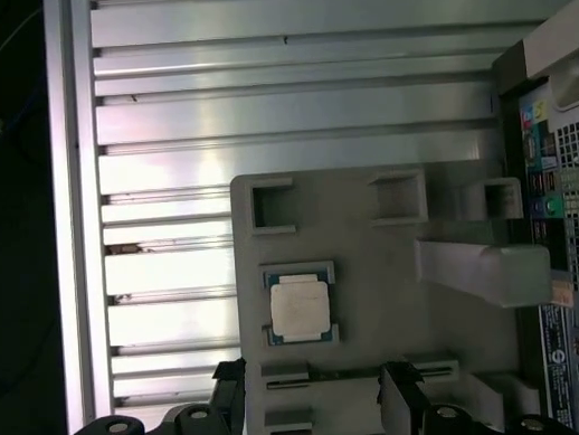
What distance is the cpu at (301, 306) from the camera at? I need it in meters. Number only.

0.331

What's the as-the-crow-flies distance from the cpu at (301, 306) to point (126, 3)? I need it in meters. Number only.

0.282

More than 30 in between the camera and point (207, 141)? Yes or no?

no

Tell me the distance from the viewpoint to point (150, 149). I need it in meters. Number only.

0.354

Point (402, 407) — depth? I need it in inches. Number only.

4.9

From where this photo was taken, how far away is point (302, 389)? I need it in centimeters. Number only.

34.3

